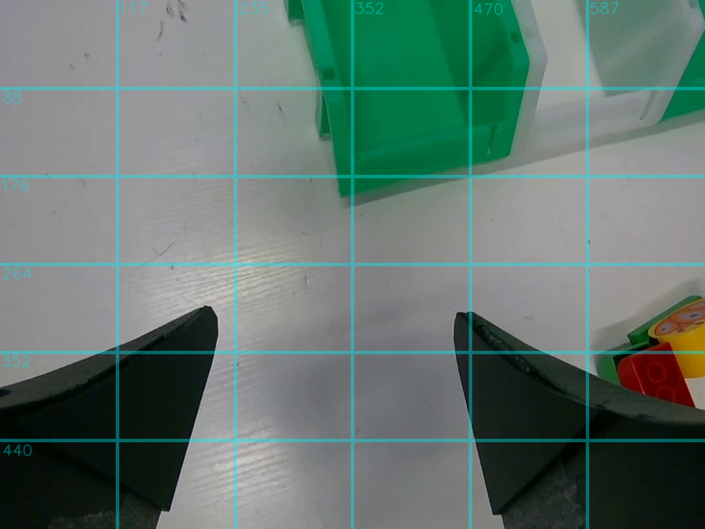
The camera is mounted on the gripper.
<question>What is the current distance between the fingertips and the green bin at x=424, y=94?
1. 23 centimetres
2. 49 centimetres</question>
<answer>1.</answer>
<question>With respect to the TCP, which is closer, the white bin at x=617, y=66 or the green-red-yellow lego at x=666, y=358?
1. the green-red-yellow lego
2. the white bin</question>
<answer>1.</answer>
